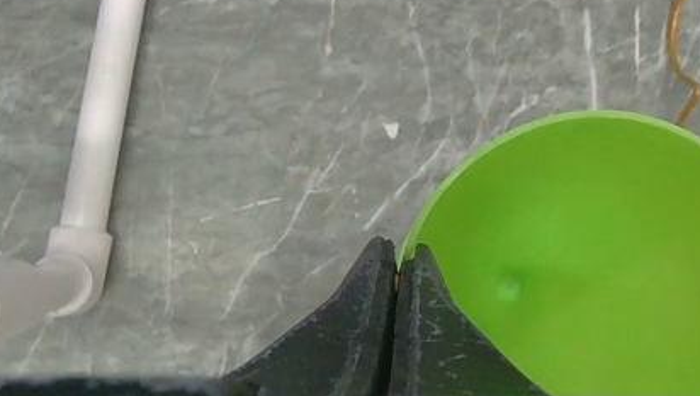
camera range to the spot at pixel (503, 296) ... 18.9 cm
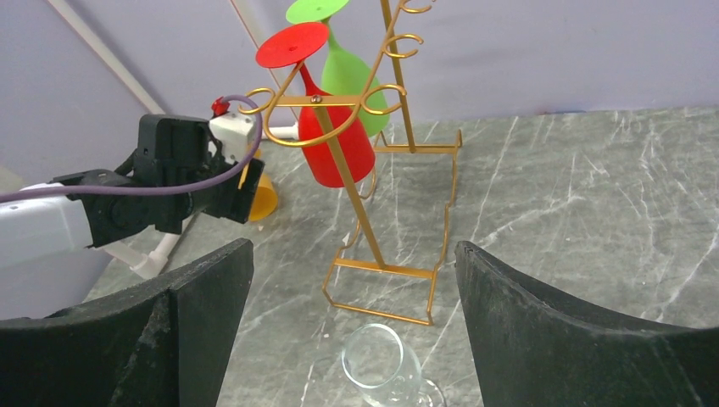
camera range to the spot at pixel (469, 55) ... 63.8 cm
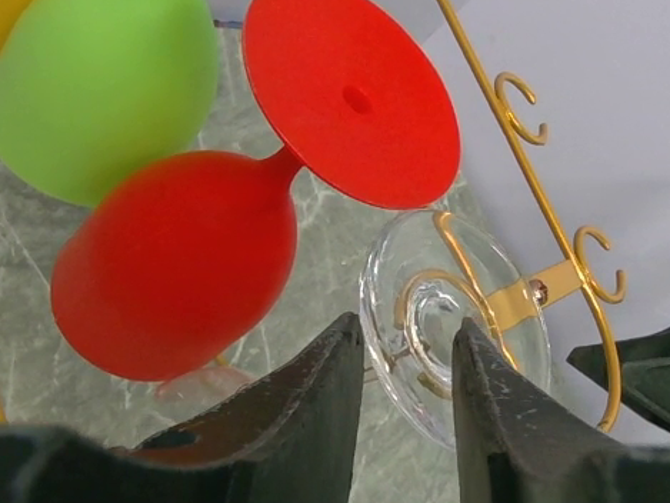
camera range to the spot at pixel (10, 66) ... 26.6 cm
